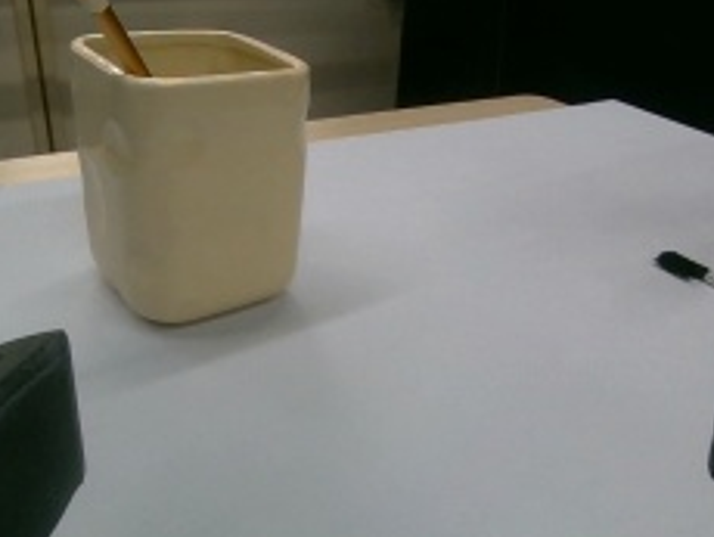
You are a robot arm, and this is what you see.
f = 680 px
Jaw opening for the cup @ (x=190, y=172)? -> 93mm
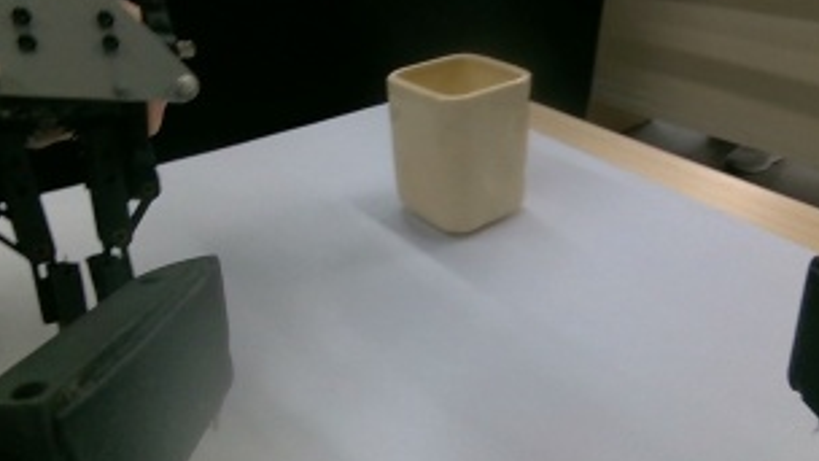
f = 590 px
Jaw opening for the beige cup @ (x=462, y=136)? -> 97mm
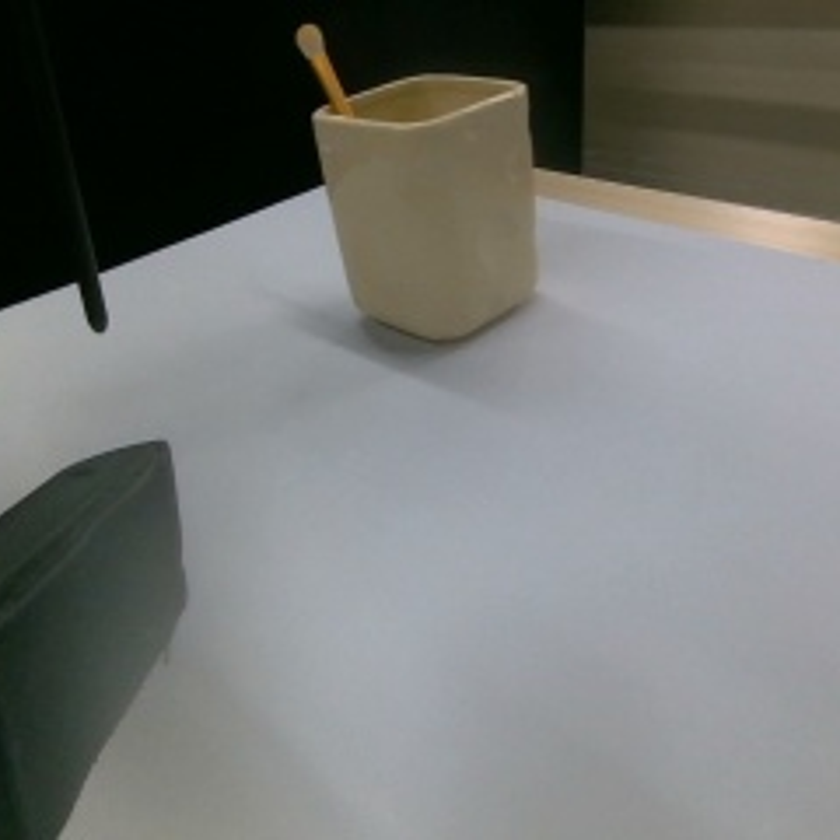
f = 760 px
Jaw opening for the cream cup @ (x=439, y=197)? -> 98mm
